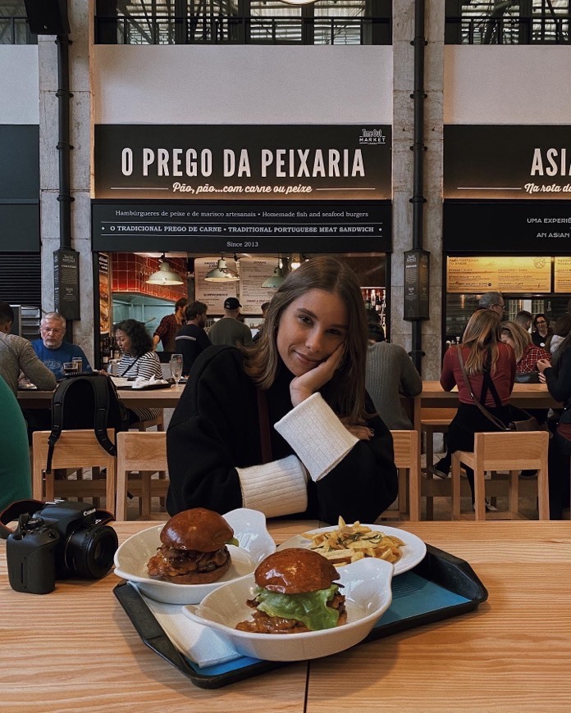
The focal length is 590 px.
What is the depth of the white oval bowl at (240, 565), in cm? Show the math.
Edges: (116, 575), (276, 545)
Real size ≈ 32.0 cm
Size in the image = sqrt((276 - 116)^2 + (575 - 545)^2) = 163 px
Depth = focal length * real size / size in the image = 590 * 32.0 / 163 = 115.8 cm
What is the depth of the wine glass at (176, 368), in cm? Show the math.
Edges: (175, 354), (175, 383)
Real size ≈ 25.4 cm
Size in the image = 383 - 354 = 29 px
Depth = focal length * real size / size in the image = 590 * 25.4 / 29 = 516.8 cm
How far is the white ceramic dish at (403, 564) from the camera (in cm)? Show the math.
Edges: (291, 536), (419, 563)
Real size ≈ 27.7 cm
Size in the image = sqrt((419 - 291)^2 + (563 - 536)^2) = 131 px
Depth = focal length * real size / size in the image = 590 * 27.7 / 131 = 124.8 cm
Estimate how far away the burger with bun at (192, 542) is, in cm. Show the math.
Edges: (147, 564), (230, 564)
Real size ≈ 15.2 cm
Size in the image = 230 - 147 = 83 px
Depth = focal length * real size / size in the image = 590 * 15.2 / 83 = 108.0 cm
